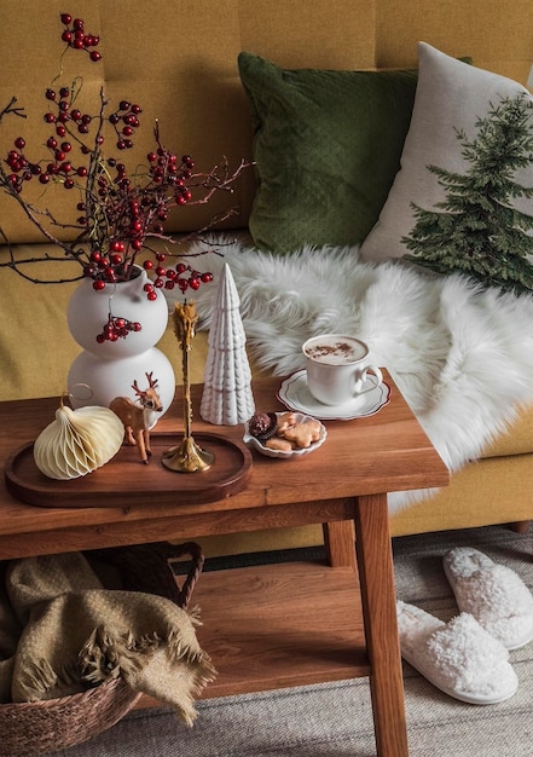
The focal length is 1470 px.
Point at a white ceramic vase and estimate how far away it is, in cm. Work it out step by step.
Location: (122, 352)
Edges: (117, 283), (117, 396)
Apparent size = 396 − 283 = 113 px
True size ≈ 15.7 cm
Depth = focal length × true size / apparent size = 1470 × 15.7 / 113 = 204.2 cm
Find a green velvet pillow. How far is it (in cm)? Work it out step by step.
Location: (323, 149)
Edges: (296, 248), (345, 71)
Apparent size = √((345 − 296)² + (248 − 71)²) = 184 px
True size ≈ 34.8 cm
Depth = focal length × true size / apparent size = 1470 × 34.8 / 184 = 278.0 cm
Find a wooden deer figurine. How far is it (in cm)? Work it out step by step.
Location: (139, 416)
Edges: (142, 461), (146, 374)
Apparent size = √((146 − 142)² + (461 − 374)²) = 87 px
True size ≈ 11.9 cm
Depth = focal length × true size / apparent size = 1470 × 11.9 / 87 = 201.1 cm
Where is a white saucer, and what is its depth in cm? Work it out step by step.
Location: (332, 412)
Edges: (278, 396), (386, 404)
Apparent size = √((386 − 278)² + (404 − 396)²) = 108 px
True size ≈ 16.0 cm
Depth = focal length × true size / apparent size = 1470 × 16.0 / 108 = 217.8 cm
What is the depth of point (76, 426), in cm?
194.9
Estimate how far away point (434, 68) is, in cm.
274.5
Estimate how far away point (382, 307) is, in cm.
255.2
